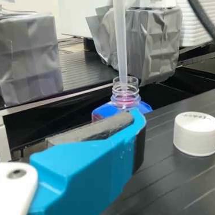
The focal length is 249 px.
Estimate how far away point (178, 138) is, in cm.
23.5
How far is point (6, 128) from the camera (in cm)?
35.8
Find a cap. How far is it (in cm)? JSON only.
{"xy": [197, 133], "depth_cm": 22.1}
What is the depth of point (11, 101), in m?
0.337
